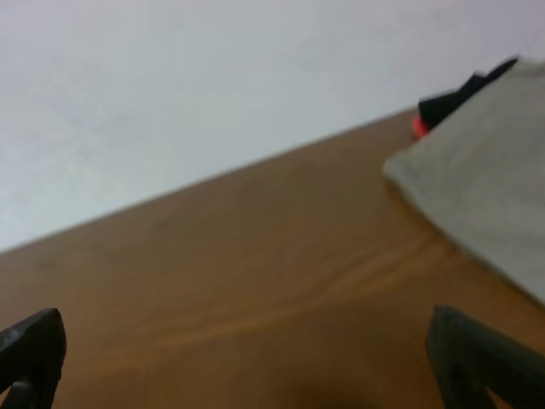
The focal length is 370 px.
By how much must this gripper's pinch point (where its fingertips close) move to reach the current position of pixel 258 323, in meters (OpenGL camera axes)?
(-0.005, -0.071, -0.234)

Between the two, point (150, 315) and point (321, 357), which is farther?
point (150, 315)

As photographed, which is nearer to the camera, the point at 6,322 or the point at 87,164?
the point at 6,322

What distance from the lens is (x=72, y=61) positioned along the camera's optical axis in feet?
1.627

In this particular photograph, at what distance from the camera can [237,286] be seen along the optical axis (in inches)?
14.79

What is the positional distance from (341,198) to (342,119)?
19.0cm

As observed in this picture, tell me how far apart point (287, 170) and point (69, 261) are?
13.74 inches

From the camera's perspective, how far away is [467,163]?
1.241 ft

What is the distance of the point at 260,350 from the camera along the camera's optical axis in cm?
30.4

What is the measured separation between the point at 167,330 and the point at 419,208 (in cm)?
27.1

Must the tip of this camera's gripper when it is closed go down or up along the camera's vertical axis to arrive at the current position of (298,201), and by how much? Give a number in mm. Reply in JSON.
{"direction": "up", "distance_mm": 38}

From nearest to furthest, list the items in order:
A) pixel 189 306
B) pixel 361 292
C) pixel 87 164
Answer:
pixel 361 292 → pixel 189 306 → pixel 87 164

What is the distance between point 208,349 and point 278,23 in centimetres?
43.3

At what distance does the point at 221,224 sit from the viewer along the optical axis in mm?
483

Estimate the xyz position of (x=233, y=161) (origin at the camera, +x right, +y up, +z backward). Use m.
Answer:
(-0.065, 0.070, -0.602)

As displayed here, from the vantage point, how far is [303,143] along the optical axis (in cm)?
60.7

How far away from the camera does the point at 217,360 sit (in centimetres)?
30.6

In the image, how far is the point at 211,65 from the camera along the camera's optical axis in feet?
1.729

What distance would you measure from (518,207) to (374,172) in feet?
0.610

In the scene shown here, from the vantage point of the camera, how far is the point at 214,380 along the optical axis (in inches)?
11.50

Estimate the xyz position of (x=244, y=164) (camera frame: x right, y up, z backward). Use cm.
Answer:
(-4.7, 6.6, -60.7)

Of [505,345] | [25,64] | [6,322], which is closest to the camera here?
[505,345]

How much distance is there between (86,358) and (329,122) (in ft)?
1.523

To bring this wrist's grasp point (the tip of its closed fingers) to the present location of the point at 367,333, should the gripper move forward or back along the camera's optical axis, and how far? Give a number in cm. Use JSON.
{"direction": "forward", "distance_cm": 19.7}

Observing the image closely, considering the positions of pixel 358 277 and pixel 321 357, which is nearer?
pixel 321 357

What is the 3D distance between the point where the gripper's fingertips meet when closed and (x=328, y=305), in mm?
243

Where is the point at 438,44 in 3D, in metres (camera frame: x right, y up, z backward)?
(0.246, 0.237, -0.563)
